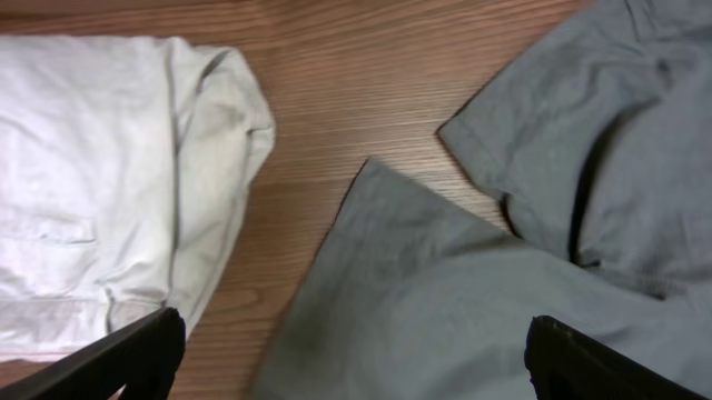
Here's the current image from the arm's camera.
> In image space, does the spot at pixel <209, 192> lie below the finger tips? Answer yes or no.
No
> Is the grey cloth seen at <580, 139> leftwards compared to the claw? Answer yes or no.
No
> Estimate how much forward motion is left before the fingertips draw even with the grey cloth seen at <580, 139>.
Around 233 millimeters
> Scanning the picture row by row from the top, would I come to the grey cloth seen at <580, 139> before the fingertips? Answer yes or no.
Yes
